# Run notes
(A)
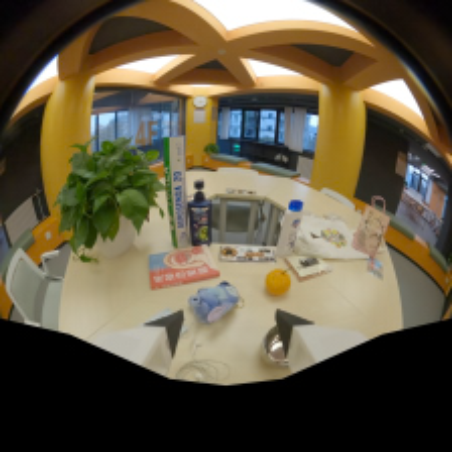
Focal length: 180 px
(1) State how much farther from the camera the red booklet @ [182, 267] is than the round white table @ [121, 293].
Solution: About 10.4cm
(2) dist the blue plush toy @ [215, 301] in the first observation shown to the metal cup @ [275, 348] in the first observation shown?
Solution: About 18.0cm
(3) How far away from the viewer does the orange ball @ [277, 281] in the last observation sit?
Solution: About 43.8cm
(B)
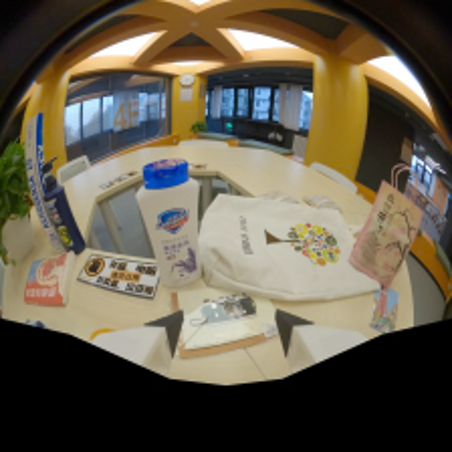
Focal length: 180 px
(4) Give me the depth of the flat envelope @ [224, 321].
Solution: About 23.7cm
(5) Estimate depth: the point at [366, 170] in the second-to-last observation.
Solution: About 205.6cm
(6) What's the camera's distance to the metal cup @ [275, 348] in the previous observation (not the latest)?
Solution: About 31.7cm
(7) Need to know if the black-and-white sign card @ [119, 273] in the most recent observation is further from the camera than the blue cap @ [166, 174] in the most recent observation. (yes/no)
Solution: Yes
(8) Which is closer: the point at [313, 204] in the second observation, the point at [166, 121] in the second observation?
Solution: The point at [313, 204] in the second observation
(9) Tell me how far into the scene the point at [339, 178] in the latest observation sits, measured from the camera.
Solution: About 85.2cm
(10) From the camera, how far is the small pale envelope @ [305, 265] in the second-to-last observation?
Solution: About 56.2cm
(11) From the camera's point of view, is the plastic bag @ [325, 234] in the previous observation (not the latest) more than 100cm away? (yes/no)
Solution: No
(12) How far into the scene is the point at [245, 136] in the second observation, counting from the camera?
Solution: About 477.6cm
